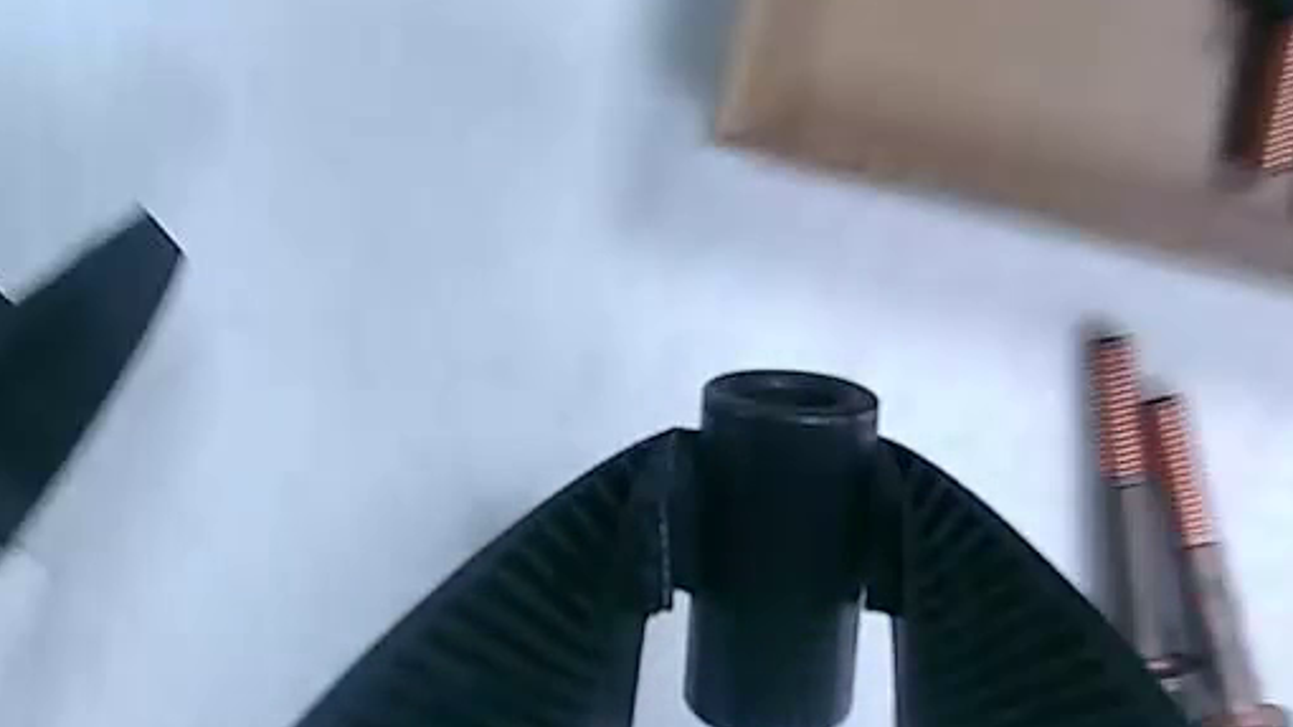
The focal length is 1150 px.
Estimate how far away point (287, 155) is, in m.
0.271
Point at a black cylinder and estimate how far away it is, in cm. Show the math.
Pixel: (787, 436)
Endpoints: (698, 548), (862, 564)
Span in the image = √((862 − 698)² + (564 − 548)²) = 165 px
Physical span ≈ 1.8 cm
Depth = focal length × physical span / span in the image = 1150 × 1.8 / 165 = 12.5 cm
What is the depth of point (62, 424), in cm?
22.4
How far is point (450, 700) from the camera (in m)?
0.089
